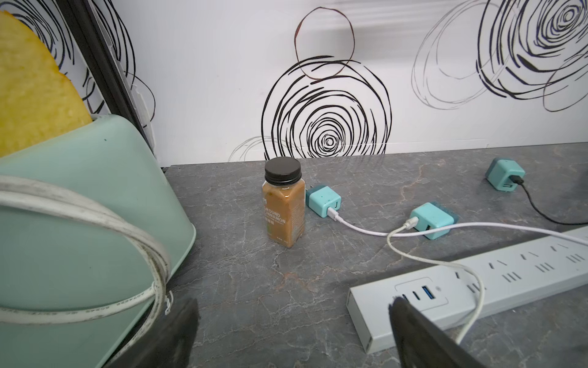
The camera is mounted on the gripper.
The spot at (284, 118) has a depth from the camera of 48 cm.
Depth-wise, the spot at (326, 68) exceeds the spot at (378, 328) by 26 cm.
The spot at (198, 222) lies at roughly 32 cm from the camera.
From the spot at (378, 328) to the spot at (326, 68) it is 43 cm.
